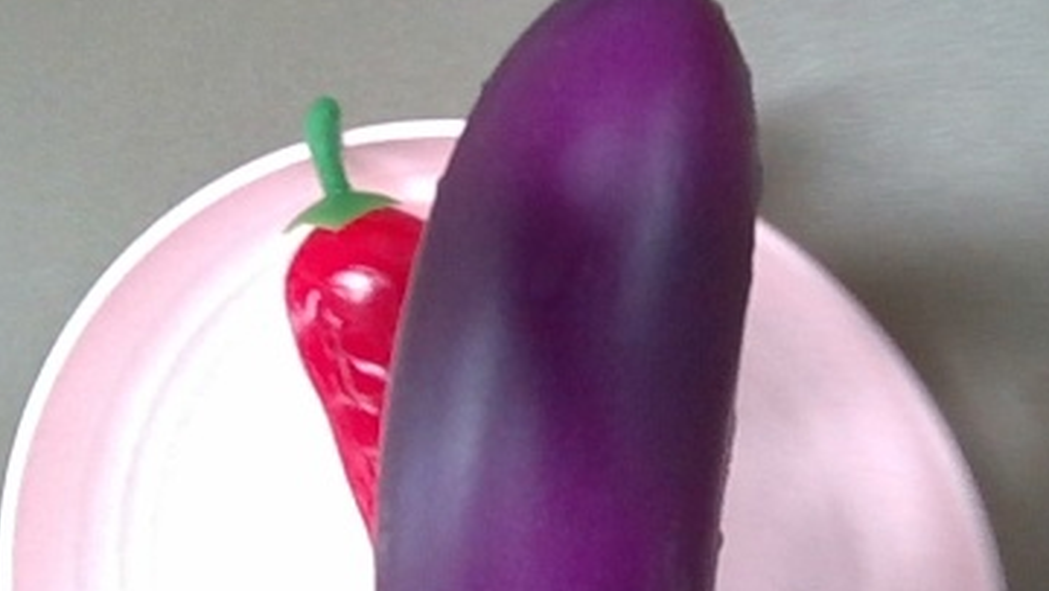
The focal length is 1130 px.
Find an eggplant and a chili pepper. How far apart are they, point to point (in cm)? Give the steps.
Eggplant: pixel (575, 315), depth ≈ 11.7 cm
Chili pepper: pixel (348, 275), depth ≈ 19.1 cm
Difference in the image plane ≈ 4.3 cm
Depth difference = 19.1 − 11.7 = 7.4 cm
Distance = √(difference in the image plane² + depth difference²) = √(4.3² + 7.4²) = 8.6 cm
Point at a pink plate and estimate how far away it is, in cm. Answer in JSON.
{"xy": [187, 557], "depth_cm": 23.8}
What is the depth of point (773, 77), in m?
0.21
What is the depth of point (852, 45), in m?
0.21
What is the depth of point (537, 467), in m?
0.12
